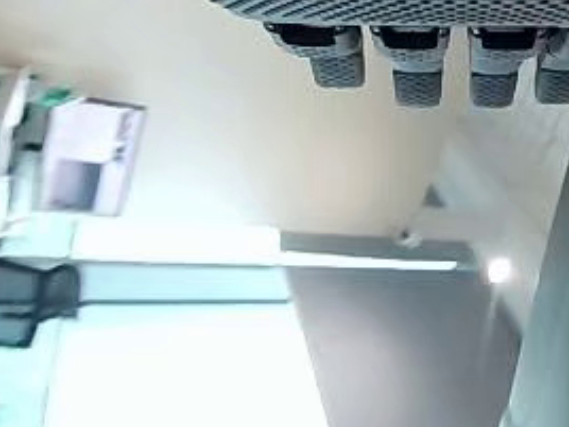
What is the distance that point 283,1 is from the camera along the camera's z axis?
79 mm

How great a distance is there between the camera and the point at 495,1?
0.067m

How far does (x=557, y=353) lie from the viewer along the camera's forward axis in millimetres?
66

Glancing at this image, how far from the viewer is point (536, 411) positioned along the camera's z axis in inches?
2.75

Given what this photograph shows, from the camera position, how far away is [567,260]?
0.064 metres

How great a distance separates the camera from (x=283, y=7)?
83 millimetres

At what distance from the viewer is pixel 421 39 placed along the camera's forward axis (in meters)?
0.115
